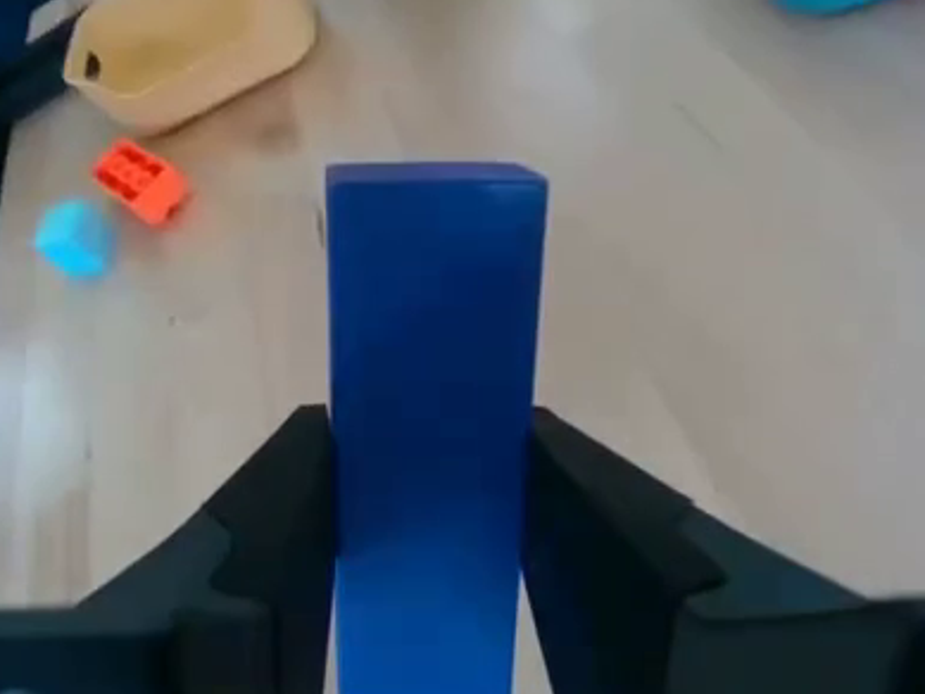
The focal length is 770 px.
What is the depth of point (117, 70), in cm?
50.7
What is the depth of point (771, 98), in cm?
29.6
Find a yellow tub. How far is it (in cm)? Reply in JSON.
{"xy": [203, 27], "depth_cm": 50.9}
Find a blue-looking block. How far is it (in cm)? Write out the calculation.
Pixel: (436, 222)
Opposite edges: (336, 437), (526, 437)
Apparent size = 526 - 336 = 190 px
Physical size ≈ 2.3 cm
Depth = focal length * physical size / apparent size = 770 * 2.3 / 190 = 9.3 cm
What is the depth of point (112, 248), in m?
0.45
